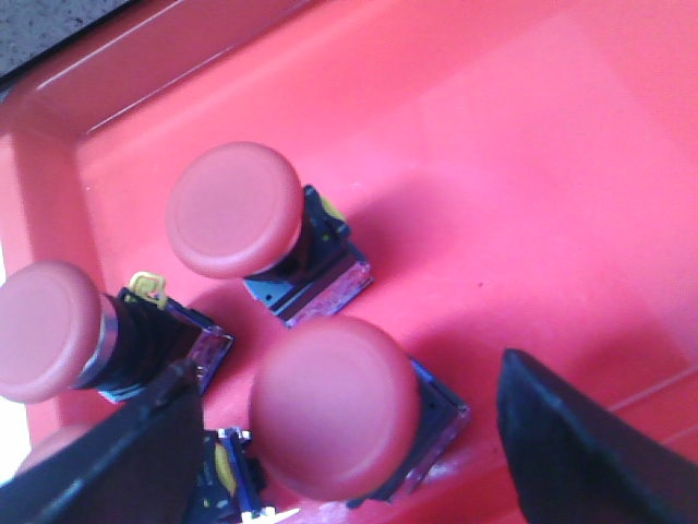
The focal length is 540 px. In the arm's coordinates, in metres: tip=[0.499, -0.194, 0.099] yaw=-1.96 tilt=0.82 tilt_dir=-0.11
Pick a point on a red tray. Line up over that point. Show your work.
Red tray: pixel (503, 147)
Going straight down, the gripper lands at: (359, 396)
Error right in the picture: about 0.040 m
Error up in the picture: about 0.101 m
Picture right, in the arm's axes = (cos(yaw), sin(yaw)) = (cos(-1.96), sin(-1.96)) = (-0.379, -0.925)
Picture up, in the arm's axes = (-sin(yaw), cos(yaw)) = (0.925, -0.379)
Move = error right * picture right + error up * picture up = 0.040 * (-0.379, -0.925) + 0.101 * (0.925, -0.379) = (0.078, -0.075) m
Target = tip + move = (0.499, -0.194) + (0.078, -0.075) = (0.577, -0.269) m
Distance to move = sqrt(0.078^2 + (-0.075)^2) = 0.108 m
Lined up before the move (within 0.02 m)? 0.108 >= 0.02, so no
